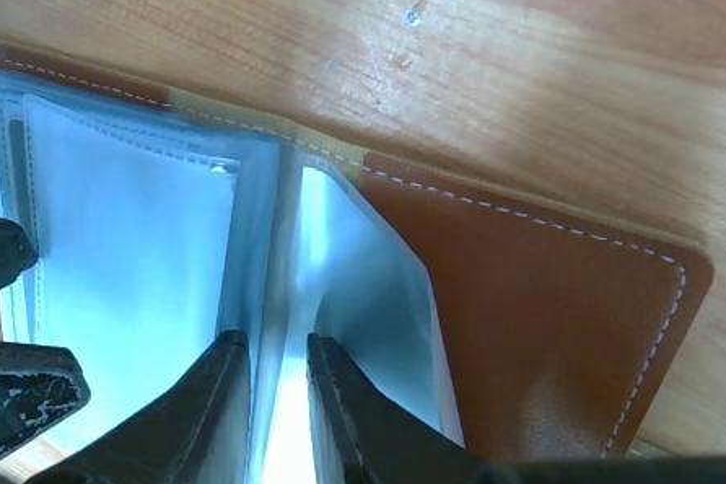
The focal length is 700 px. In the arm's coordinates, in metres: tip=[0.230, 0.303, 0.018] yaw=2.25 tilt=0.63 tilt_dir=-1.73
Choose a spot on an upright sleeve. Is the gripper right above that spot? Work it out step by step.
Upright sleeve: at (264, 261)
Going straight down, the gripper lands at: (260, 349)
Error right in the picture ≈ 0.002 m
Error up in the picture ≈ 0.022 m
Picture right, in the arm's axes = (cos(yaw), sin(yaw)) = (cos(2.25), sin(2.25)) = (-0.628, 0.778)
Picture up, in the arm's axes = (-sin(yaw), cos(yaw)) = (-0.778, -0.628)
Move = error right × picture right + error up × picture up = 0.002 × (-0.628, 0.778) + 0.022 × (-0.778, -0.628) = (-0.018, -0.012) m
New position = tip + move = (0.230, 0.303) + (-0.018, -0.012) = (0.212, 0.291) m
Distance to move = √((-0.018)² + (-0.012)²) = 0.022 m
Lined up (within 0.02 m)? 0.022 ≥ 0.02, so no
